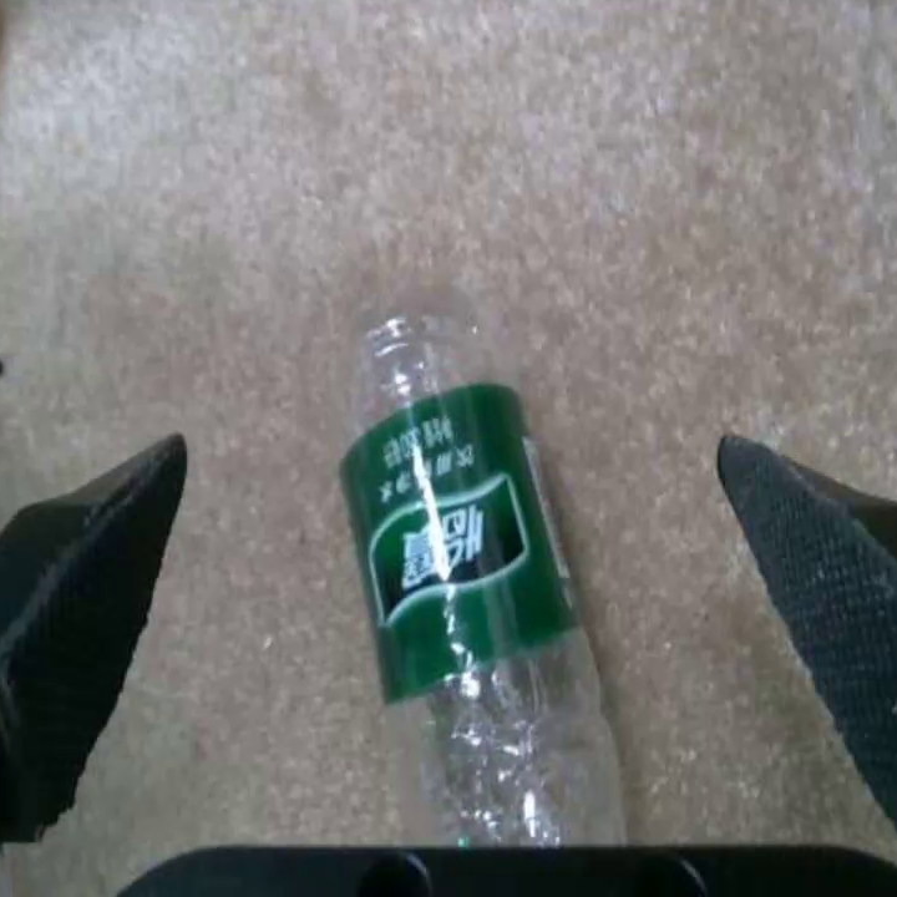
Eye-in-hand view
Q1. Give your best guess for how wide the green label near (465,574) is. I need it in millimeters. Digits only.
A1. 55

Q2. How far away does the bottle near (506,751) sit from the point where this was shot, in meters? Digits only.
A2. 0.158

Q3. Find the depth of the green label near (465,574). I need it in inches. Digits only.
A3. 6.5

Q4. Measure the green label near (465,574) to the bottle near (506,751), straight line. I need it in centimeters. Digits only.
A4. 3.6

